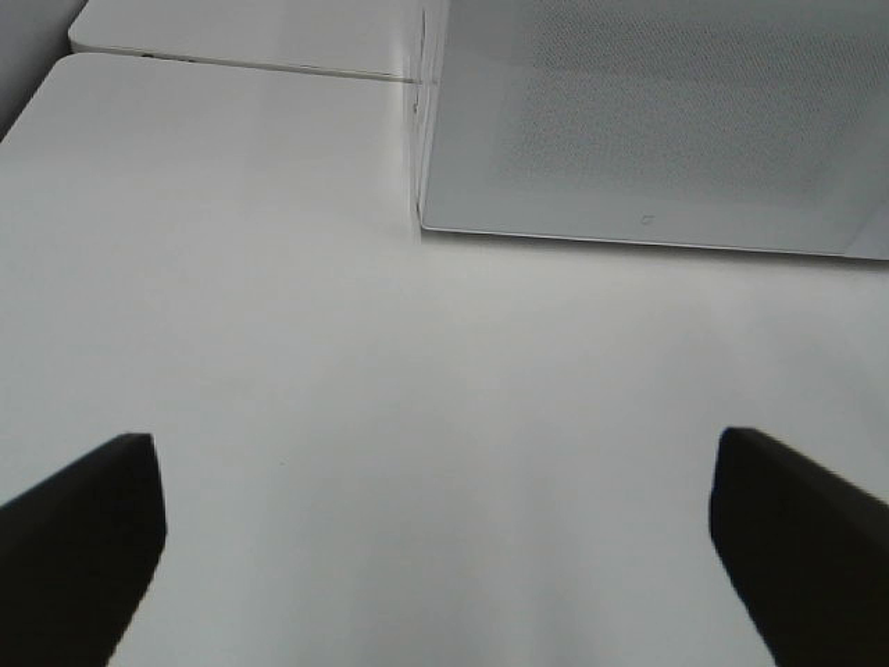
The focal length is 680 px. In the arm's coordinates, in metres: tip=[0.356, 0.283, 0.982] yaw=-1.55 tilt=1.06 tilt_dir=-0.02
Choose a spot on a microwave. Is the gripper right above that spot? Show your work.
Microwave: at (653, 124)
Going straight down, the gripper lands: below the image
Gap right in the image ≈ 0.155 m
Gap up in the image ≈ 0.328 m
Image right, in the arm's axes = (cos(yaw), sin(yaw)) = (cos(-1.55), sin(-1.55)) = (0.021, -1.000)
Image up, in the arm's axes = (-sin(yaw), cos(yaw)) = (1.000, 0.021)
Move = gap right · image right + gap up · image up = 0.155 · (0.021, -1.000) + 0.328 · (1.000, 0.021) = (0.331, -0.148) m
Target = tip + move = (0.356, 0.283) + (0.331, -0.148) = (0.687, 0.135) m
Length of the move = √(0.331² + (-0.148)²) = 0.363 m
Lined up (within 0.02 m)? 0.363 ≥ 0.02, so no
